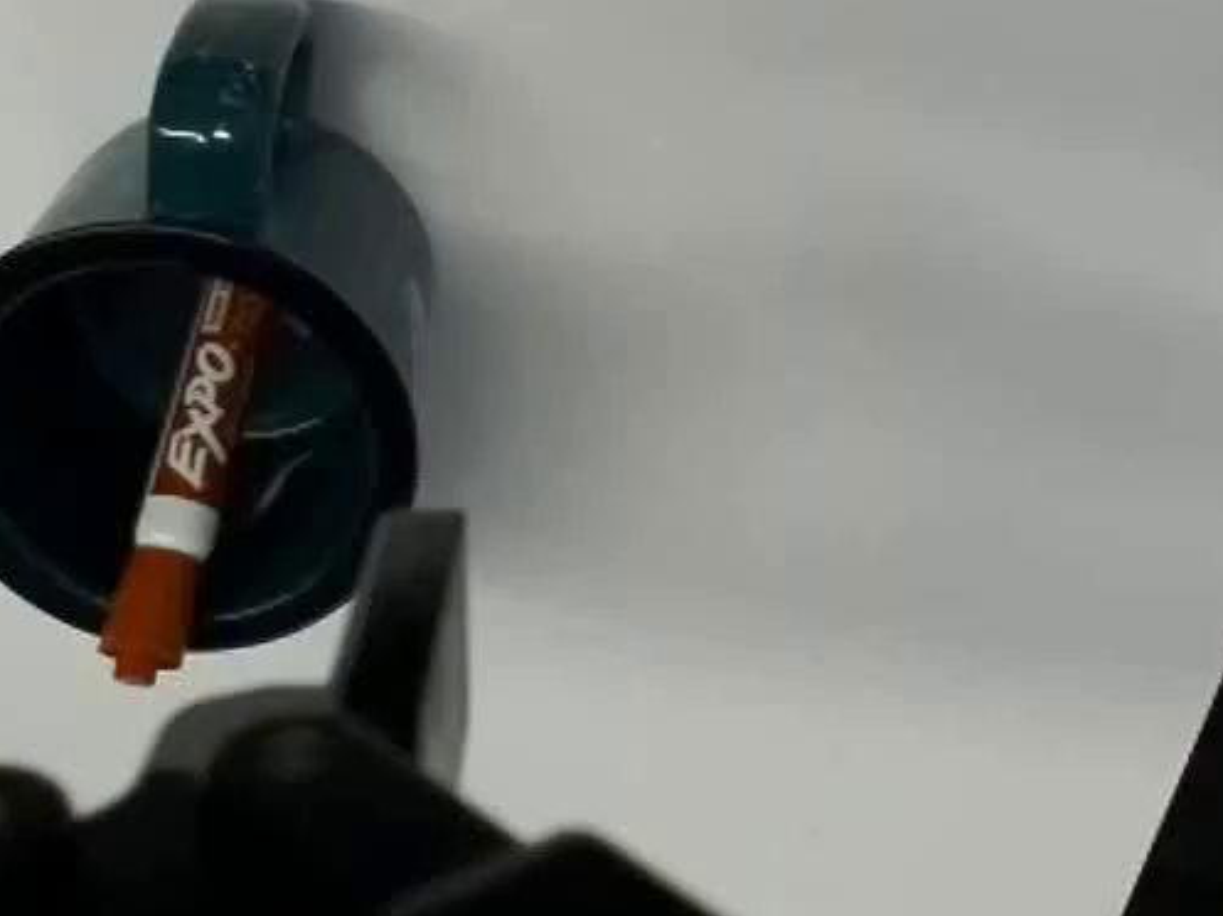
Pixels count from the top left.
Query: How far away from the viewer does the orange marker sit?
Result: about 38.4 cm
